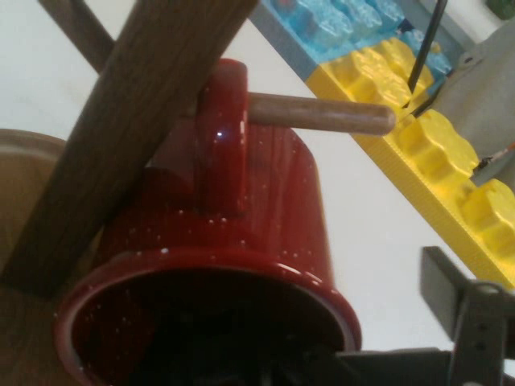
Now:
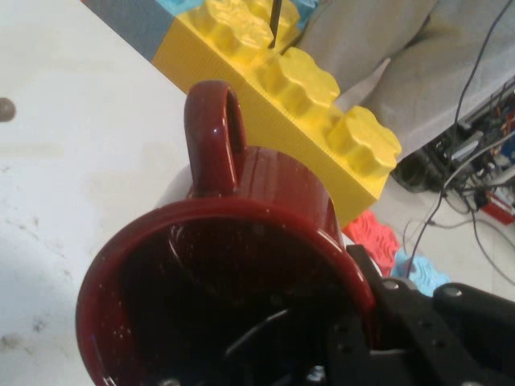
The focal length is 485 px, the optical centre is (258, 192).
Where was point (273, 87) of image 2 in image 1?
[411, 147]
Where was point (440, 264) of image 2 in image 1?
out of view
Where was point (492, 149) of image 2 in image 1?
out of view
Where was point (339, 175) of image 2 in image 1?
[473, 252]
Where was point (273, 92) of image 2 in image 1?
[409, 152]
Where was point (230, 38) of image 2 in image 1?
[372, 92]
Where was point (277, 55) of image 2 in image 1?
[409, 115]
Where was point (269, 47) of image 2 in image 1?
[403, 107]
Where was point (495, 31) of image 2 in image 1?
out of view
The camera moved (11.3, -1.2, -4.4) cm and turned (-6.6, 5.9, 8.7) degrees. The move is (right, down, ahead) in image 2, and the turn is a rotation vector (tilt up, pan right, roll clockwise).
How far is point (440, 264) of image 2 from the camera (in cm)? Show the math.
Same point in image 1: out of view, so can't triangulate
Depth ≈ 167.3 cm
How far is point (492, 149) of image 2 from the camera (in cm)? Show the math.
Same point in image 1: out of view, so can't triangulate
Depth ≈ 203.9 cm
